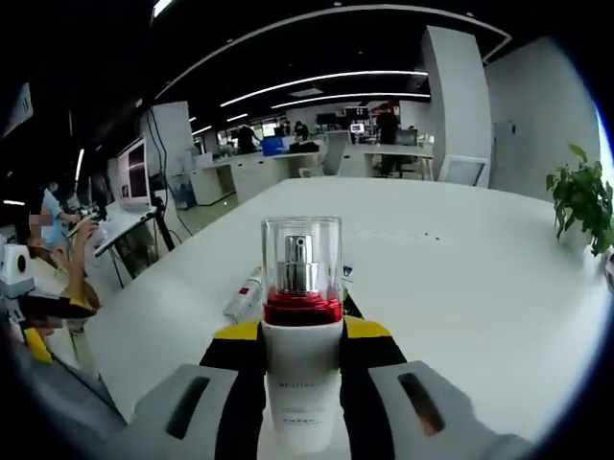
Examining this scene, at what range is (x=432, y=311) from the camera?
248 millimetres

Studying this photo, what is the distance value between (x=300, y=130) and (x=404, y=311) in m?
5.293

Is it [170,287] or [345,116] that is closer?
[170,287]

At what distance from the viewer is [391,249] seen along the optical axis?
411mm

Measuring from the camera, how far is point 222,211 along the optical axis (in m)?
3.137

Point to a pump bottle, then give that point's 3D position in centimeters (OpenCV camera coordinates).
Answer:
(301,335), at (-0.1, 4.5, 8.0)

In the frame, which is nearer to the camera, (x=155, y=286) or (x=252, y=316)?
(x=252, y=316)

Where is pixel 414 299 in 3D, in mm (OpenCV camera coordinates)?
(178, 110, 278)

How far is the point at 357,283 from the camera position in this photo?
1.113 ft

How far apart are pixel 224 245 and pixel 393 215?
49.5 centimetres

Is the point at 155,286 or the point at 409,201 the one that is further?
the point at 409,201

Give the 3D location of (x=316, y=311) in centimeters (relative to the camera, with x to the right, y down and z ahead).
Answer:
(0.5, 3.5, 8.2)

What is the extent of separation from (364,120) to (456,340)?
5329 millimetres

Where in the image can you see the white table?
[480,268]

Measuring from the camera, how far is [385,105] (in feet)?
15.416

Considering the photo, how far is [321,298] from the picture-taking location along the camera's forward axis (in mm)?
85

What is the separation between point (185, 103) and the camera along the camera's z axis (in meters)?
3.593

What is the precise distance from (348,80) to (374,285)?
617.4 centimetres

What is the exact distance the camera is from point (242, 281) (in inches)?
15.14
